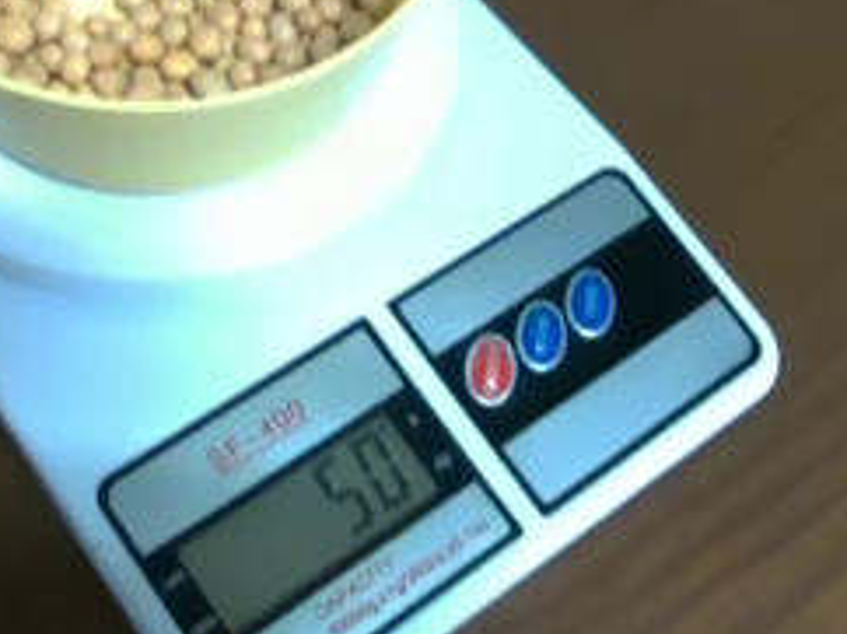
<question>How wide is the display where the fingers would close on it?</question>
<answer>Best guess: 2.0 centimeters.</answer>
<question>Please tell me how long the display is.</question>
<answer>It comes to about 5.0 centimeters.</answer>
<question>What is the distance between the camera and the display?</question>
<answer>Approximately 22.7 centimeters.</answer>
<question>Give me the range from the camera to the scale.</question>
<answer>I'd say 23.6 centimeters.</answer>
